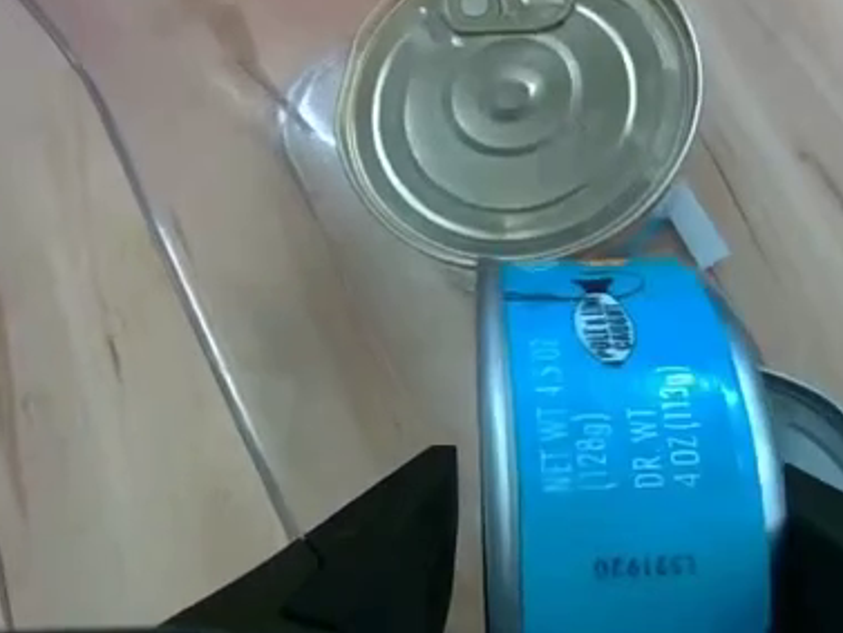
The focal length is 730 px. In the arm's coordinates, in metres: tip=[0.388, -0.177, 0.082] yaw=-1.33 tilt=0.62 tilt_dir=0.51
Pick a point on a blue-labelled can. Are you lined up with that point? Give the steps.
Blue-labelled can: at (631, 486)
Where the gripper would land if it went straight down: (599, 483)
Offset right in the picture ≈ 0.006 m
Offset up in the picture ≈ -0.002 m
Picture right, in the arm's axes = (cos(yaw), sin(yaw)) = (cos(-1.33), sin(-1.33)) = (0.238, -0.971)
Picture up, in the arm's axes = (-sin(yaw), cos(yaw)) = (0.971, 0.238)
Move = offset right × picture right + offset up × picture up = 0.006 × (0.238, -0.971) + (-0.002) × (0.971, 0.238) = (-0.001, -0.006) m
Target = tip + move = (0.388, -0.177) + (-0.001, -0.006) = (0.387, -0.183) m
Length of the move = √((-0.001)² + (-0.006)²) = 0.006 m
Lined up (within 0.02 m)? 0.006 < 0.02, so yes
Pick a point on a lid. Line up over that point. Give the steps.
Lid: at (517, 130)
Where the gripper would land if it went straight down: (599, 483)
Offset right in the picture ≈ -0.022 m
Offset up in the picture ≈ 0.084 m
Picture right, in the arm's axes = (cos(yaw), sin(yaw)) = (cos(-1.33), sin(-1.33)) = (0.238, -0.971)
Picture up, in the arm's axes = (-sin(yaw), cos(yaw)) = (0.971, 0.238)
Move = offset right × picture right + offset up × picture up = -0.022 × (0.238, -0.971) + 0.084 × (0.971, 0.238) = (0.076, 0.041) m
Target = tip + move = (0.388, -0.177) + (0.076, 0.041) = (0.464, -0.136) m
Length of the move = √(0.076² + 0.041²) = 0.086 m
Lined up to begin with (within 0.02 m)? 0.086 ≥ 0.02, so no
